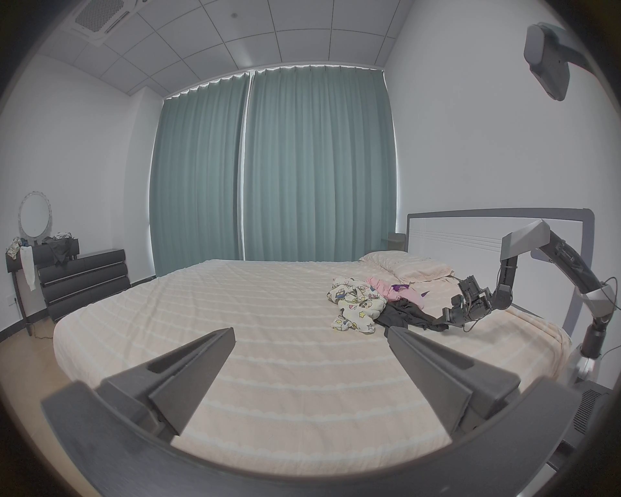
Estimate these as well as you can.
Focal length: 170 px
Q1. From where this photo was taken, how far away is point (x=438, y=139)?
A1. 0.949 m.

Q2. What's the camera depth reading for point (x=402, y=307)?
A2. 0.583 m.

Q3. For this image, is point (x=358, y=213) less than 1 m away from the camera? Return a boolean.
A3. False

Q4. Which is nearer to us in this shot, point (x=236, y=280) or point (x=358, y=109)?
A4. Point (x=236, y=280).

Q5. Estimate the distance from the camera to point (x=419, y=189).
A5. 1.309 m.

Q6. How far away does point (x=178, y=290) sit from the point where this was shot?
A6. 0.768 m.

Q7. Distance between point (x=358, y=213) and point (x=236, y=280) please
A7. 1.445 m.

